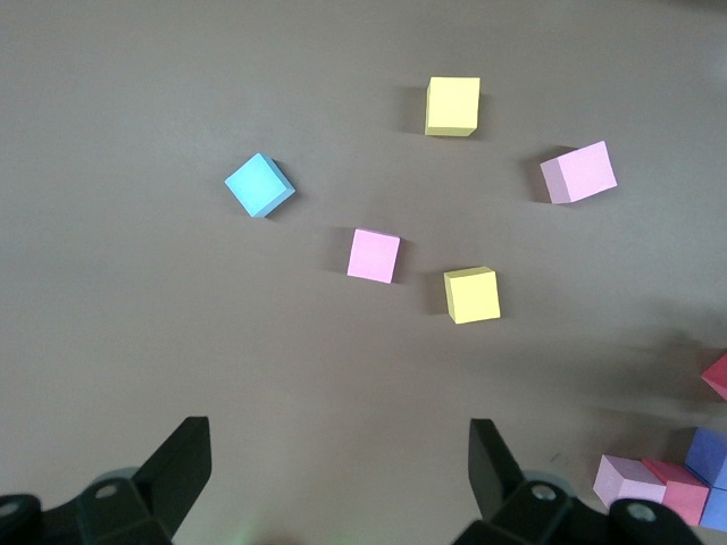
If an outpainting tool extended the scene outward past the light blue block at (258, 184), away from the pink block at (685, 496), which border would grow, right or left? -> left
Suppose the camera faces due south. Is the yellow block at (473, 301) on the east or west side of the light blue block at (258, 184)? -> west
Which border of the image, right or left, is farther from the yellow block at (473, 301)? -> left
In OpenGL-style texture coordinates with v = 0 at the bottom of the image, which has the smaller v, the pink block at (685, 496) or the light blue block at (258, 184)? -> the pink block
